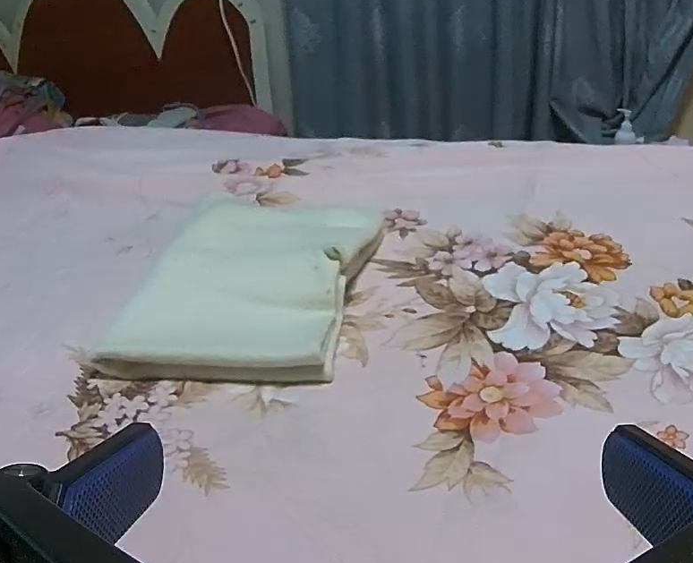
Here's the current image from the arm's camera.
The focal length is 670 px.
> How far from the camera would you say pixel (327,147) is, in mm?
Roughly 896 mm.
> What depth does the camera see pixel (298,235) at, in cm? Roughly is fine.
Its depth is about 59 cm.
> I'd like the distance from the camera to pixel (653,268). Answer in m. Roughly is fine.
It's about 0.56 m away.
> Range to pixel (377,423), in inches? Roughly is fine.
It's 17 in away.
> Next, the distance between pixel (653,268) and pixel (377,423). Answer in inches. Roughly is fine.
Close to 12 in.
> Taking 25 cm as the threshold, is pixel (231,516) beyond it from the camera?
yep
